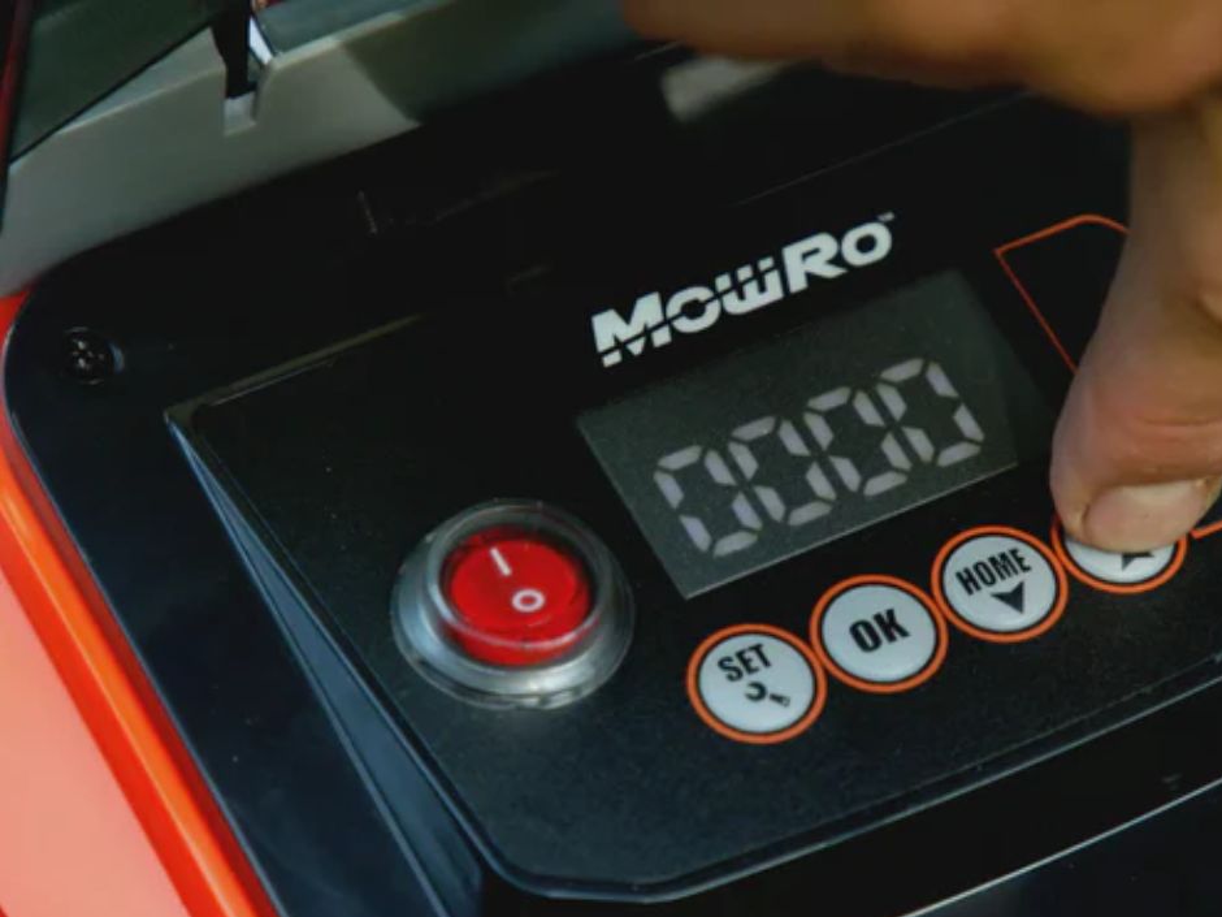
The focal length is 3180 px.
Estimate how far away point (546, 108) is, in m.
0.35
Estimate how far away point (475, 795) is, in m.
0.33
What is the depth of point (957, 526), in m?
0.34
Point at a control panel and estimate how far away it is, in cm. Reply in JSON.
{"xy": [767, 531], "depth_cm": 34.3}
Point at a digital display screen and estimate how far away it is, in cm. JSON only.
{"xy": [819, 432], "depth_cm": 34.9}
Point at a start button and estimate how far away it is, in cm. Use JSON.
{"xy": [514, 605], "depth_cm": 33.2}
